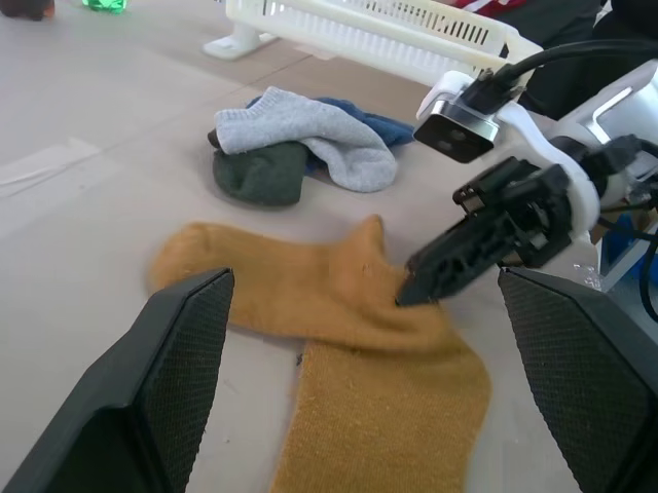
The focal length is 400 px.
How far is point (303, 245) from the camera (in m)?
0.26
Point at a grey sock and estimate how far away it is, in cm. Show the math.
Position in the image: (360, 161)
Edge pixels: (220, 111), (396, 163)
Span in the image = √((396 − 220)² + (163 − 111)²) = 184 px
Real span ≈ 15.3 cm
Distance = focal length × real span / span in the image = 400 × 15.3 / 184 = 33.3 cm
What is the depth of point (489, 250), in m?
0.23
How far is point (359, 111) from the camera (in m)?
0.42
